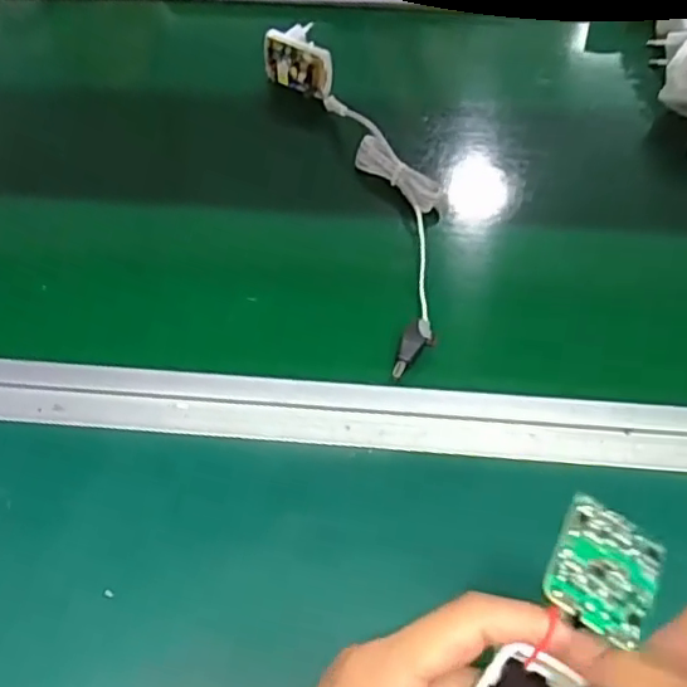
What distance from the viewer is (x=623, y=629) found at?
0.747ft

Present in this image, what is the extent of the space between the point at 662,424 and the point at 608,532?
6.74 inches

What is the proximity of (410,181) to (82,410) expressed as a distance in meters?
0.27

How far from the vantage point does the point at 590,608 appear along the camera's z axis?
0.23 m

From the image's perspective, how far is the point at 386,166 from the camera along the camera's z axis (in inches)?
20.53

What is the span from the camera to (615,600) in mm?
236

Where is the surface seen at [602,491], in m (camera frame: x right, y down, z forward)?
(0.136, 0.078, 0.383)

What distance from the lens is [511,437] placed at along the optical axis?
1.321 feet

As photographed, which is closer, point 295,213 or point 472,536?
point 472,536

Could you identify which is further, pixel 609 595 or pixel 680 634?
pixel 609 595

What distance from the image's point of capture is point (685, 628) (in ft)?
0.69

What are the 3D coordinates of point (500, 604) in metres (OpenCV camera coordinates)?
(0.051, 0.084, 0.235)

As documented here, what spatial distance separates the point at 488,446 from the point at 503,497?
1.18 inches

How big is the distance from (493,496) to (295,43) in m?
0.39

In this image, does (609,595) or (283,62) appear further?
(283,62)

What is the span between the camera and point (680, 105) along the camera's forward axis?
546 mm

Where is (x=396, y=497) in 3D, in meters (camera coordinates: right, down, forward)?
(0.027, 0.078, 0.369)

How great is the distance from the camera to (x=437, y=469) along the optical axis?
374 mm

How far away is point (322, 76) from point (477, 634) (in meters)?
0.47

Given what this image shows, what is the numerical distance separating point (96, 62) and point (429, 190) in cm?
57.9

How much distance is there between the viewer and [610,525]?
0.857ft

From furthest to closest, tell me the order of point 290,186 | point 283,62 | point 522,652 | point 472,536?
point 290,186 → point 283,62 → point 472,536 → point 522,652

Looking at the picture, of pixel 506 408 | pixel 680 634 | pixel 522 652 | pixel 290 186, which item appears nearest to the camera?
pixel 680 634
